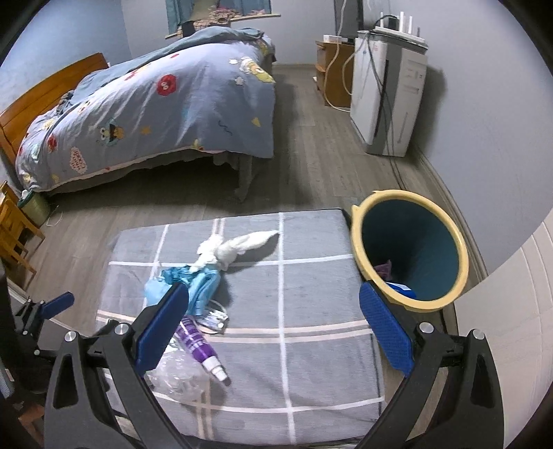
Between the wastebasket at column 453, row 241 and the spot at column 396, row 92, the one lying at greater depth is the spot at column 396, row 92.
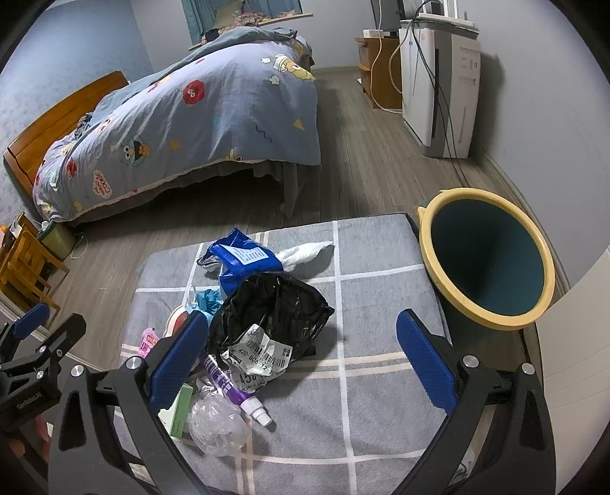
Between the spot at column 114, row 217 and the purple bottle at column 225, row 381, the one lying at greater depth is the spot at column 114, row 217.
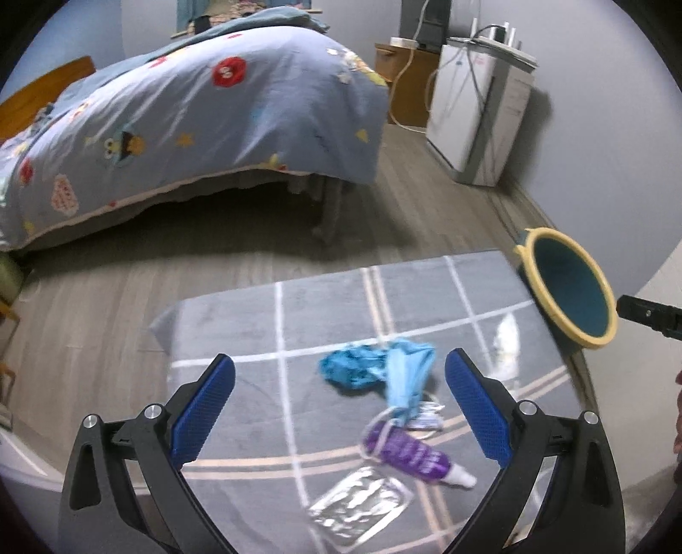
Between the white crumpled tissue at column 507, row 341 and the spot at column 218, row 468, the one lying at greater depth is the white crumpled tissue at column 507, row 341.
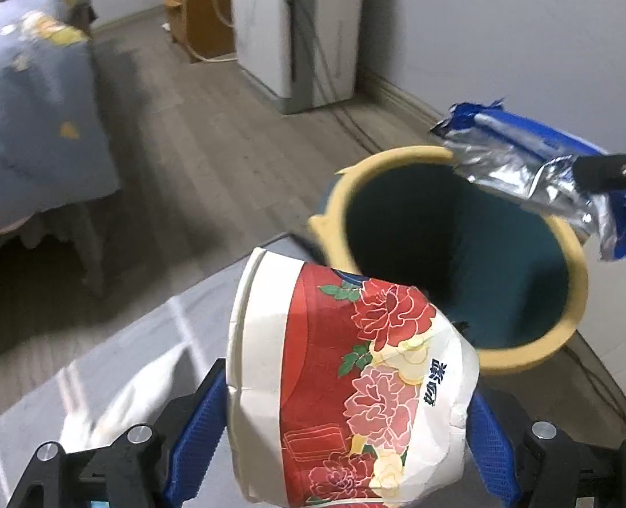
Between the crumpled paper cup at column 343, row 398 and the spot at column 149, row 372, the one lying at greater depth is the spot at column 149, row 372.
